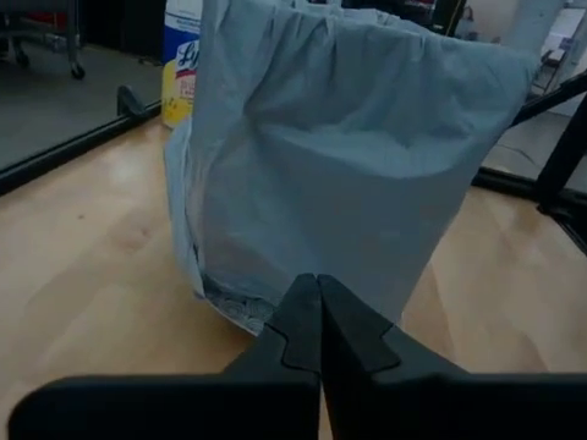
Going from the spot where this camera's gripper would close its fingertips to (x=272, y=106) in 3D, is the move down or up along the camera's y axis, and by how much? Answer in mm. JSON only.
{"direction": "up", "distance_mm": 79}

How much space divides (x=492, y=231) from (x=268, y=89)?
50.2 centimetres

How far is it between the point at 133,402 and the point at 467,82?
204mm

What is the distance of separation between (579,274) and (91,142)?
0.693m

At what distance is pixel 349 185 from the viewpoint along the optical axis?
0.714ft

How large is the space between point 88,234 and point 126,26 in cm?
481.2

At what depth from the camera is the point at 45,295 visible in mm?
315

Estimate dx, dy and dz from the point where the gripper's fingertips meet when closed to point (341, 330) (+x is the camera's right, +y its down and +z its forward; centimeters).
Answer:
(0.1, 0.1, -3.5)

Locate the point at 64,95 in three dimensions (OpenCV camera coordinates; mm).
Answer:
(-1855, -1004, 3144)

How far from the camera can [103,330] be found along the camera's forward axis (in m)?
0.298

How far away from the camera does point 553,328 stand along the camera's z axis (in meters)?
0.414

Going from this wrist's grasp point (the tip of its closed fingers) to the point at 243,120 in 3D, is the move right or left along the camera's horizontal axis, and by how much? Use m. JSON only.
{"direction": "left", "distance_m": 0.034}

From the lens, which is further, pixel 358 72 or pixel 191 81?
pixel 191 81

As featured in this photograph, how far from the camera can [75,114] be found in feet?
9.428

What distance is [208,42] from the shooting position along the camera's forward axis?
19.3cm

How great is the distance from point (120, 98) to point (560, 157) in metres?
0.777

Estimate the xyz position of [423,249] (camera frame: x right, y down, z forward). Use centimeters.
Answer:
(7.9, 1.8, 24.1)

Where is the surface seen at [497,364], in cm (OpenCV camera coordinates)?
(18.1, 12.9, 35.1)

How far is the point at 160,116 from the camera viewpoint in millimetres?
716

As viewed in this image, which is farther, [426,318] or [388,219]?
[426,318]

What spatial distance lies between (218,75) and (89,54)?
5.084 meters

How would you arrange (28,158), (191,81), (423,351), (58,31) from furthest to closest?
(58,31), (191,81), (28,158), (423,351)

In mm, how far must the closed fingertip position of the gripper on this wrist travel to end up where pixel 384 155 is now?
122

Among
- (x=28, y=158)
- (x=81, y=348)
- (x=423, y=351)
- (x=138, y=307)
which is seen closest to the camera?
(x=423, y=351)

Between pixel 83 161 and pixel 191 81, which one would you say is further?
pixel 191 81

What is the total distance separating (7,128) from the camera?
8.108ft

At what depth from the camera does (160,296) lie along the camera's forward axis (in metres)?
0.340
